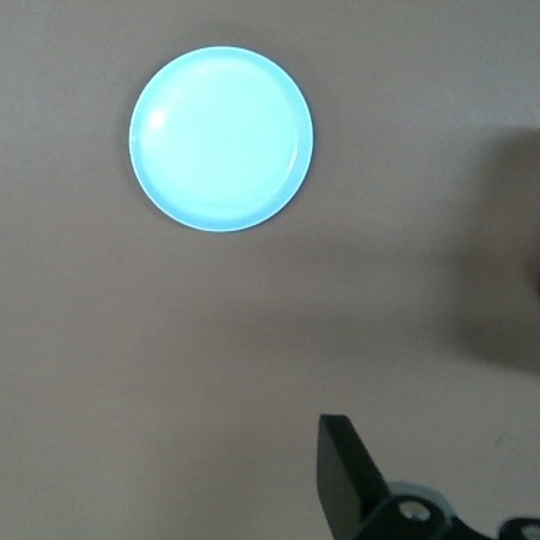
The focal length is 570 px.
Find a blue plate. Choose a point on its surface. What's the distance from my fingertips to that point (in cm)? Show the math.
Where the fingertips would meet: at (149, 447), depth ≈ 16.4 cm
Blue plate: at (221, 121), depth ≈ 58.8 cm
Ahead = object depth − fingertip depth = 58.8 − 16.4 = 42.4 cm
Right of the fingertips ≈ 4.7 cm
Down from the fingertips ≈ -17.6 cm
Distance = √(ahead² + right² + down²) = √(42.4² + 4.7² + (-17.6)²) = 46.1 cm
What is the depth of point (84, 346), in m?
0.626
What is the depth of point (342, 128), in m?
0.592
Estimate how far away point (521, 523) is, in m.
0.100
